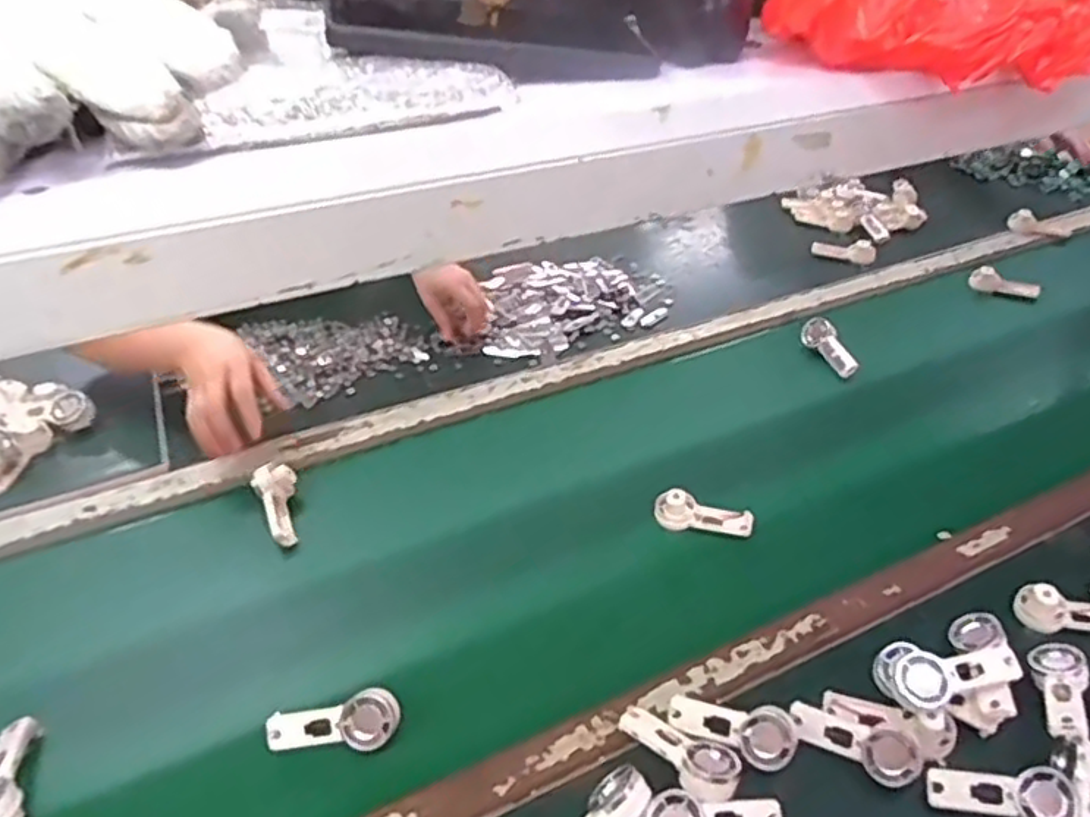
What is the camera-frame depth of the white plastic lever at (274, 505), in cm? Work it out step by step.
Opposite edges: (281, 463), (282, 550)
Actual size across the view ≈ 8.4 cm
Apparent size = √((282 - 281)² + (550 - 463)²) = 87 px
Focal length ≈ 820 px
Depth = focal length · actual size / apparent size = 820 · 8.4 / 87 = 79.2 cm
